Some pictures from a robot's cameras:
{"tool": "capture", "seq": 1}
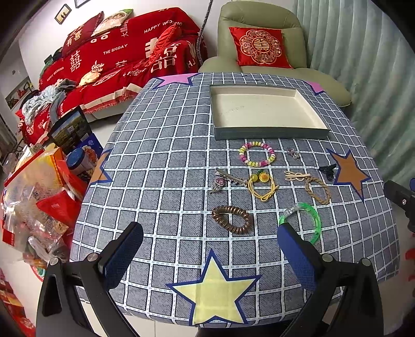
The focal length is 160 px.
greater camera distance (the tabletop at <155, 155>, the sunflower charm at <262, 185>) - the tabletop
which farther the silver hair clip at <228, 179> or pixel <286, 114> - pixel <286, 114>
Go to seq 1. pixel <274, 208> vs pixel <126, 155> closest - pixel <274, 208>
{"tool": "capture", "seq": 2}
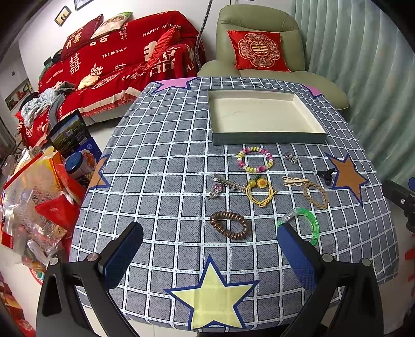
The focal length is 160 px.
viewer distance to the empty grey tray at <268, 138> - 32 cm
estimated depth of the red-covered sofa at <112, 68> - 115 cm
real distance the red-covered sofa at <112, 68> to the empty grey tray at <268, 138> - 178 cm
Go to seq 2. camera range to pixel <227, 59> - 100 cm
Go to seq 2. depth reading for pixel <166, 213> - 26 cm
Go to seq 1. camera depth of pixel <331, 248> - 20 cm
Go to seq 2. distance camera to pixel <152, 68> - 82 cm
